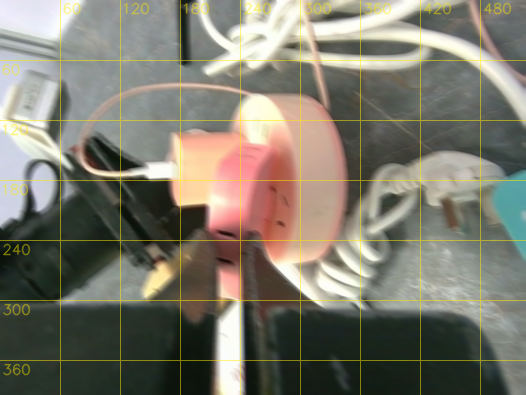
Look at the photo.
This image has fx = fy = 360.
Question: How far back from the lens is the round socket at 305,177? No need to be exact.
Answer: I'd estimate 17 cm.

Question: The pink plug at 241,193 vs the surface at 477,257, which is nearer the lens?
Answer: Closer: the pink plug at 241,193

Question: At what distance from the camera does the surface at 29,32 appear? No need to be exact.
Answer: About 65 cm.

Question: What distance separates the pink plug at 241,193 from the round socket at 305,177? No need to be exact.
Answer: Somewhere around 4 cm.

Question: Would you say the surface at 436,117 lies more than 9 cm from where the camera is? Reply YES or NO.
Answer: YES

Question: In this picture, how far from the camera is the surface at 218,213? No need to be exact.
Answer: 14 cm, roughly.

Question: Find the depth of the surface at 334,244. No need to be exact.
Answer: That's 21 cm.

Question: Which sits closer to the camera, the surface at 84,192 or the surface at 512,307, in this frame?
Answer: The surface at 512,307 is closer.

